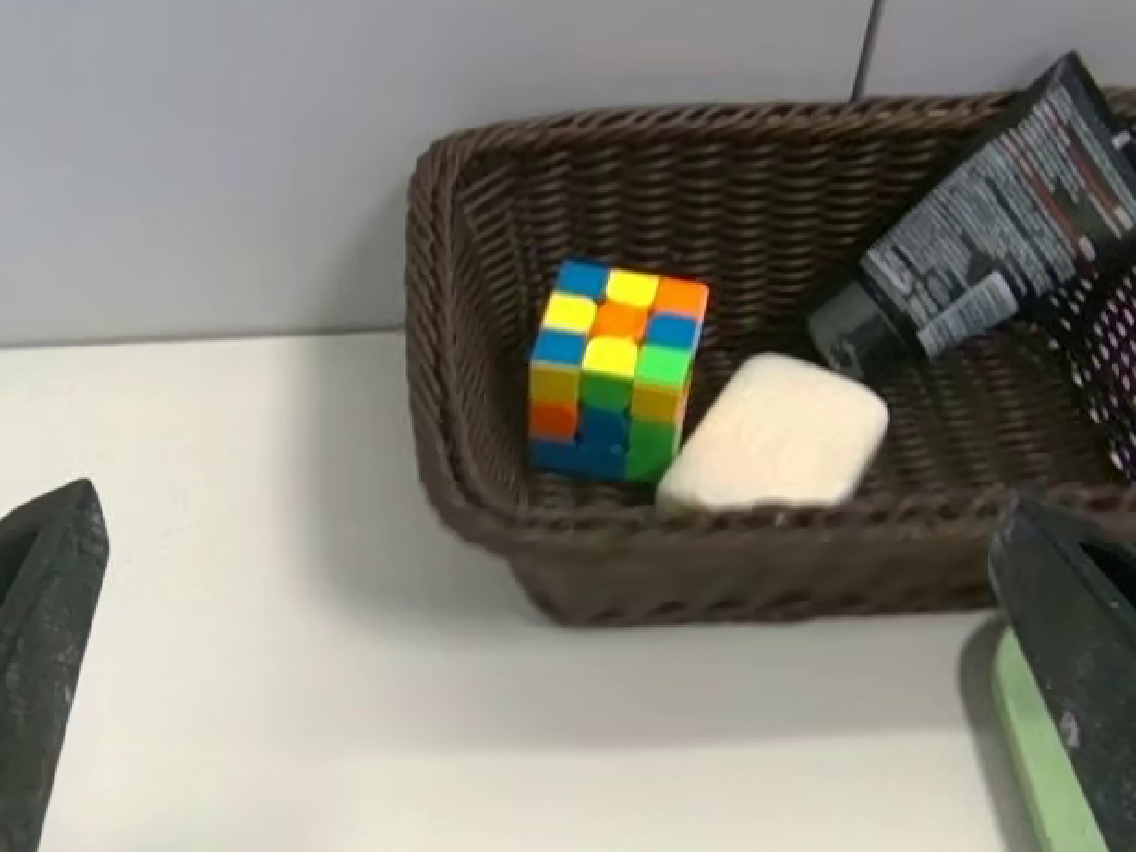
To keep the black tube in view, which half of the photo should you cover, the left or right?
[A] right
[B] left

[B]

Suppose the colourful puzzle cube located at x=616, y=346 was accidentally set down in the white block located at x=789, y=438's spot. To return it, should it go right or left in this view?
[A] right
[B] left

[B]

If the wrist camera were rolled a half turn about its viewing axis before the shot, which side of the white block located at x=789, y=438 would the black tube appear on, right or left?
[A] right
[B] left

[B]

